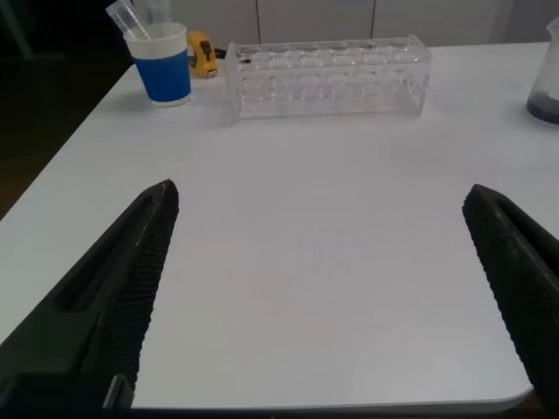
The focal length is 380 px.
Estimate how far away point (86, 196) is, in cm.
37.2
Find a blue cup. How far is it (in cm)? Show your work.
Position in the image: (158, 52)
Opposite edges: (153, 26), (180, 104)
Size in pixels = sqrt((180 - 153)**2 + (104 - 26)**2) = 83 px
Real size ~ 10.2 cm
Depth = focal length * real size / size in pixels = 380 * 10.2 / 83 = 46.7 cm
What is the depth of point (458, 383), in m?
0.220
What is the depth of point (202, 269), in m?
0.295
